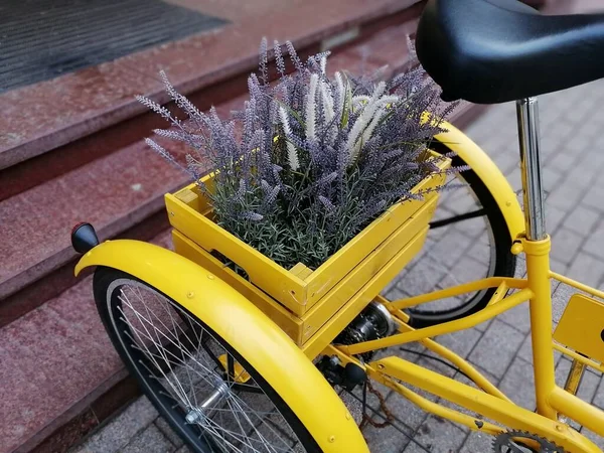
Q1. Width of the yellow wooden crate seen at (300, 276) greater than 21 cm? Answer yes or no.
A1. yes

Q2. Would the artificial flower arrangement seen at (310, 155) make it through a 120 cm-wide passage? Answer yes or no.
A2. yes

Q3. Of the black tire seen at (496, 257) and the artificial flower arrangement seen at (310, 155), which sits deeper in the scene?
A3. the black tire

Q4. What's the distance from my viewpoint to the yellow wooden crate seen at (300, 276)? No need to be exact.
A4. 119 cm

